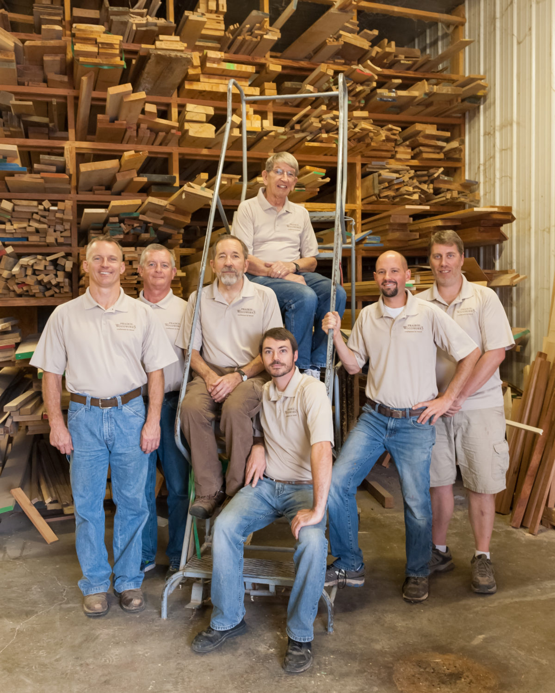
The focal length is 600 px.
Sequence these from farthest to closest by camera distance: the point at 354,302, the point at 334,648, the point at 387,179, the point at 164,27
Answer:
the point at 387,179 > the point at 164,27 > the point at 354,302 > the point at 334,648

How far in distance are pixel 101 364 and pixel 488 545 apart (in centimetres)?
257

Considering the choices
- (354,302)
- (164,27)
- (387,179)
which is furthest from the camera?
(387,179)

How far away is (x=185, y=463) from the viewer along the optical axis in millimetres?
3656

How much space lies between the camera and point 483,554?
3609mm

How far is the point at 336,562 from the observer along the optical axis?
352 cm

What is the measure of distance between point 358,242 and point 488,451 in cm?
316

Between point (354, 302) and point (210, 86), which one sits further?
point (210, 86)

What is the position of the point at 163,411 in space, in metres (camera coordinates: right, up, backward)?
(-0.70, -0.40, -3.68)

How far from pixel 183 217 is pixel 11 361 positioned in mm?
1805

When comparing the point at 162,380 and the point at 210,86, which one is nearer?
the point at 162,380

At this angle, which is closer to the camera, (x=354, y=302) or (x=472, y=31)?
(x=354, y=302)

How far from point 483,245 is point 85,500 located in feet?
15.1

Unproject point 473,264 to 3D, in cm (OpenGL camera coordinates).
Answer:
(176, 74, -539)

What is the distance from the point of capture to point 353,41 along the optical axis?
241 inches

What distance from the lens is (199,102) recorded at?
5723 millimetres

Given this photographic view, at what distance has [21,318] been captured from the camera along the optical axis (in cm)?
598

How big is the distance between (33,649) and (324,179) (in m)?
4.49

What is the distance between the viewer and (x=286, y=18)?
592 cm

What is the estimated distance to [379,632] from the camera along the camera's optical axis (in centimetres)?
311

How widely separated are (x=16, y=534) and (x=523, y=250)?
5072 mm

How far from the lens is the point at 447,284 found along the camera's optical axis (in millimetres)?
3639

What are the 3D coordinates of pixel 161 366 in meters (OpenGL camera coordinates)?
(-0.66, -0.11, -3.38)
